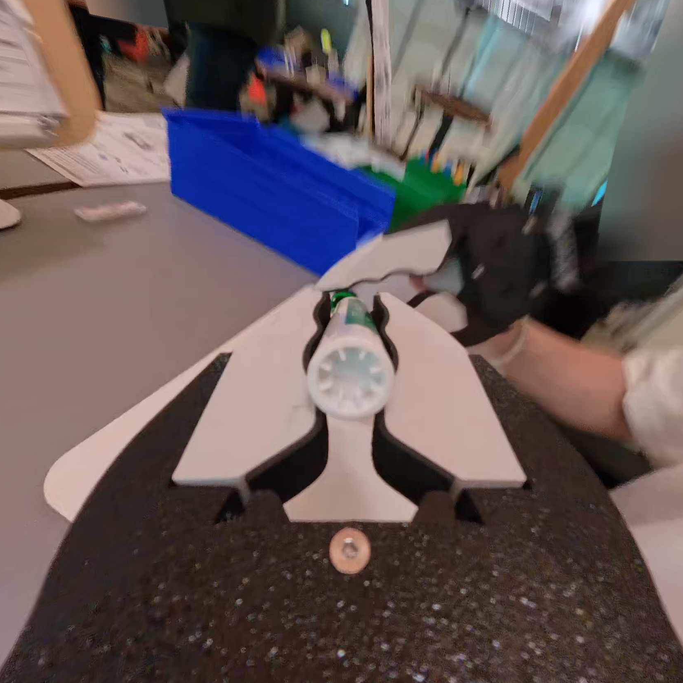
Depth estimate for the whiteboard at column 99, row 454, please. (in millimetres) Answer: 205
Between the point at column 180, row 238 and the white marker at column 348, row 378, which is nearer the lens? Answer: white marker at column 348, row 378
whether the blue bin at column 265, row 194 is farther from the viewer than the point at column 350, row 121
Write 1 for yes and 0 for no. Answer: 0
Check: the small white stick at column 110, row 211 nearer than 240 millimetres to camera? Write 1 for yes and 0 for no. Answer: 0
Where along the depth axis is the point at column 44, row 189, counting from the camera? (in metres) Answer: 0.369
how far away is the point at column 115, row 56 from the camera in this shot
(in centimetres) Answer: 386.7
